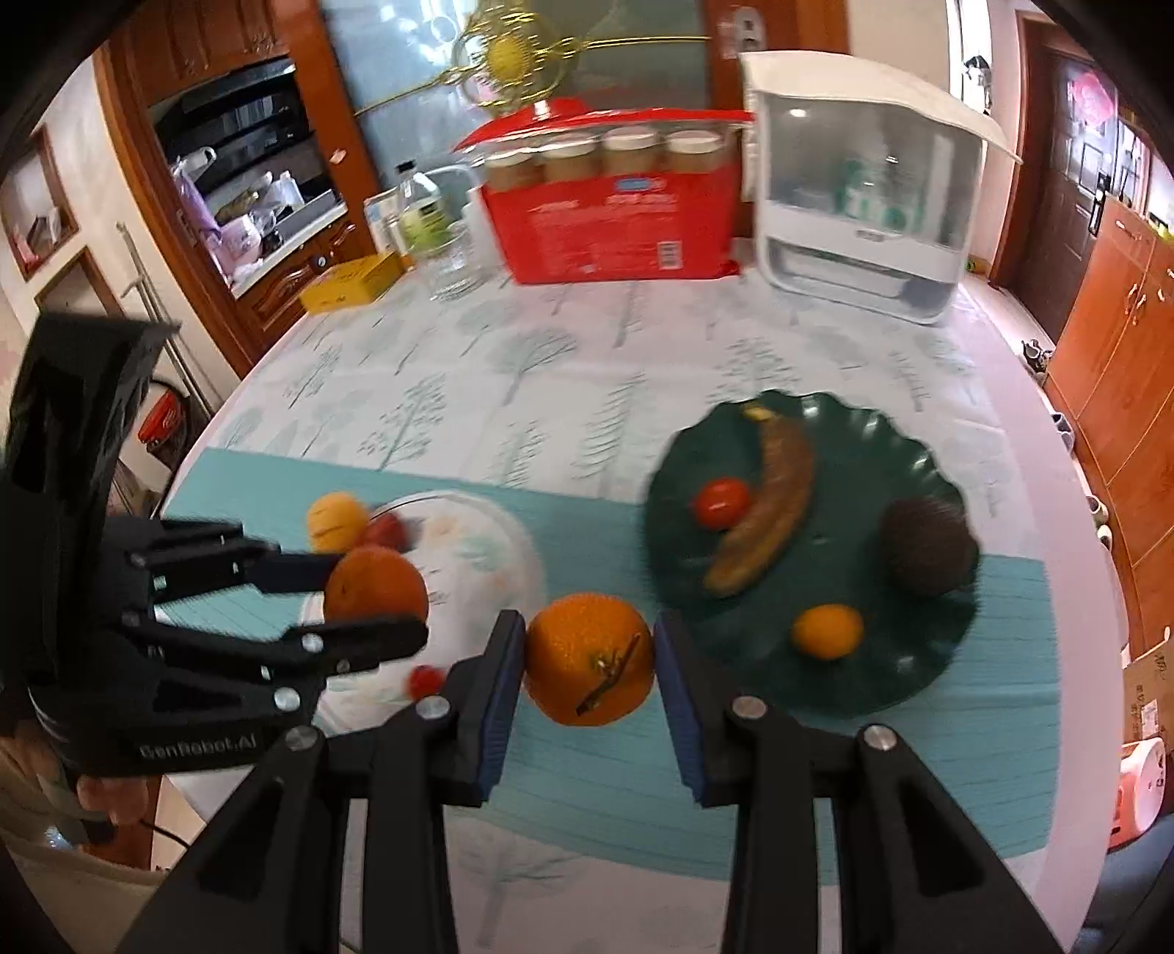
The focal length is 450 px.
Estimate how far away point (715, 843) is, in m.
0.182
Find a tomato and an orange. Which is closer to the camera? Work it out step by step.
Tomato: pixel (723, 501), depth ≈ 27.0 cm
Orange: pixel (580, 637), depth ≈ 11.3 cm
Compare the depths: 11.3 < 27.0
Closer to the camera: orange
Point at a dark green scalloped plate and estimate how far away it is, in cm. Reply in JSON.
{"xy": [866, 465], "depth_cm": 28.7}
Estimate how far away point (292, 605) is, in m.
0.307
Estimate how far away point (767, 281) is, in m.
0.470
